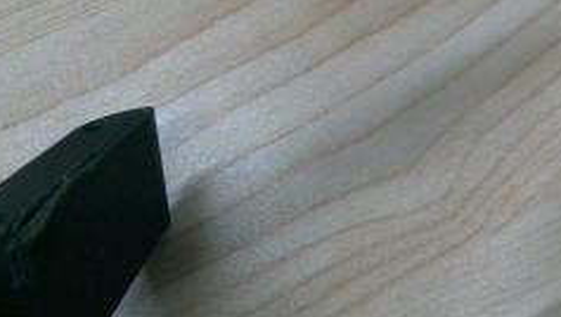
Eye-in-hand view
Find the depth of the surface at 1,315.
7.0 centimetres
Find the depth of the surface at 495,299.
10.6 centimetres
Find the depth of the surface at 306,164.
12.1 centimetres
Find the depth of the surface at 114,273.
8.4 centimetres
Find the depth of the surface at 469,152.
11.8 centimetres
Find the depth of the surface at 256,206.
12.2 centimetres
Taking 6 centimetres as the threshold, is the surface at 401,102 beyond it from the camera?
Yes
